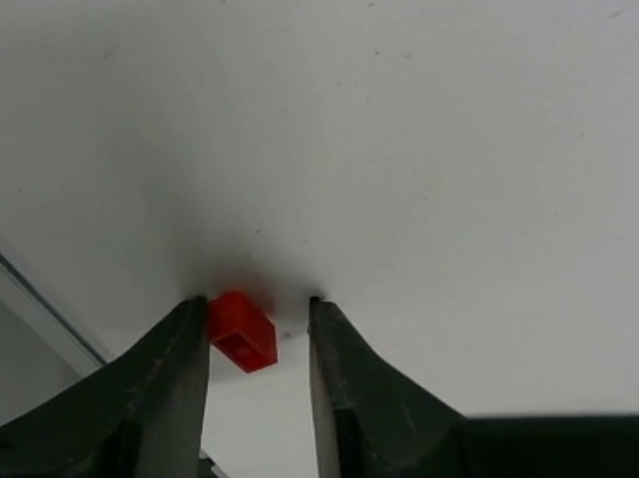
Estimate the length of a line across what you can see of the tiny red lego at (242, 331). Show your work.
Real size: about 1.3 cm
Endpoints: (216, 345), (269, 318)
Size in the image = sqrt((269 - 216)^2 + (345 - 318)^2) = 59 px
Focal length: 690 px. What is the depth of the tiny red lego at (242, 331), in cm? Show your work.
Distance from the camera = focal length * real size / size in the image = 690 * 1.3 / 59 = 15.2 cm
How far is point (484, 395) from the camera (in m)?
0.184
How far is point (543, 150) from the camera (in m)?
0.120
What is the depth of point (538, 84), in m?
0.109
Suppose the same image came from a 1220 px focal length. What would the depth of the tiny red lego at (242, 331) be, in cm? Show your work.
Distance from the camera = focal length * real size / size in the image = 1220 * 1.3 / 59 = 26.9 cm
